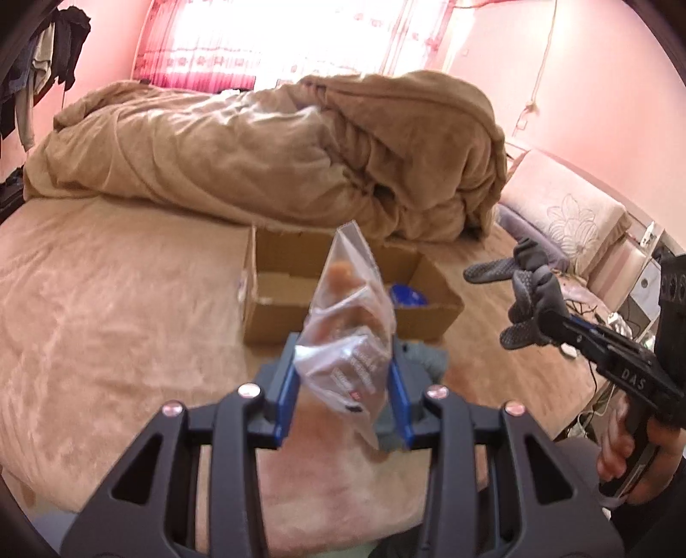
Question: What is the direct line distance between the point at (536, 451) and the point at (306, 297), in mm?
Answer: 293 mm

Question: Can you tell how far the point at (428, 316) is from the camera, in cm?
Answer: 27.6 cm

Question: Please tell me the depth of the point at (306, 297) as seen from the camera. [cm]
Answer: 32.1 cm

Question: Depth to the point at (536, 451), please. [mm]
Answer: 46 mm

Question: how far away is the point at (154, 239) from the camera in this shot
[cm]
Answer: 32.0 cm

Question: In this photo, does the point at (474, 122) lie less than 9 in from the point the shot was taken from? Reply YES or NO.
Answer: NO

